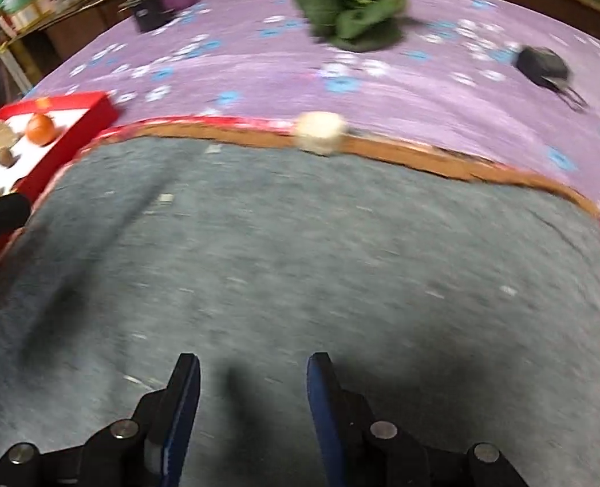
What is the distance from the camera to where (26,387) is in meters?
0.135

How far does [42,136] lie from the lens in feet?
0.868

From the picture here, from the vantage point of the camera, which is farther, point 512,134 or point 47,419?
point 512,134

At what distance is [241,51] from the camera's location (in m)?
0.320

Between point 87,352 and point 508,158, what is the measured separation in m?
0.269

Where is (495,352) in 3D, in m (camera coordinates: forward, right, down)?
(0.129, 0.086, 0.044)

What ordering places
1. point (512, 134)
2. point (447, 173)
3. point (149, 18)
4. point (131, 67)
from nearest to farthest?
point (447, 173), point (512, 134), point (131, 67), point (149, 18)

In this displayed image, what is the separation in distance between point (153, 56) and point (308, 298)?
37.3cm

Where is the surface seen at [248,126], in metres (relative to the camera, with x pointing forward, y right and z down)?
(0.220, -0.032, -0.077)

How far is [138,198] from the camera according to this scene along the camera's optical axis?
0.661 feet

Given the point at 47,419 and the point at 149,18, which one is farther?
the point at 149,18

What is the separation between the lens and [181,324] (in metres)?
0.152

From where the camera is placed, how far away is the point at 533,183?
0.533 feet

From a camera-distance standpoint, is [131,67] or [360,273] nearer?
[360,273]

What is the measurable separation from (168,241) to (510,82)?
0.311 m

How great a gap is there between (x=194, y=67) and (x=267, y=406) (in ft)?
1.039

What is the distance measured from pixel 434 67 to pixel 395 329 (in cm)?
24.3

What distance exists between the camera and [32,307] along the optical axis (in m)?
0.164

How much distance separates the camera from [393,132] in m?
0.209

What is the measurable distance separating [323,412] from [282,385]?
0.152 ft

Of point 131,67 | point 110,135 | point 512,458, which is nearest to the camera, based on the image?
point 512,458

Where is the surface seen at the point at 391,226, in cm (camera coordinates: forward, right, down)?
(17.0, 4.5, -0.9)

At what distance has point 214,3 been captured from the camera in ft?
1.526
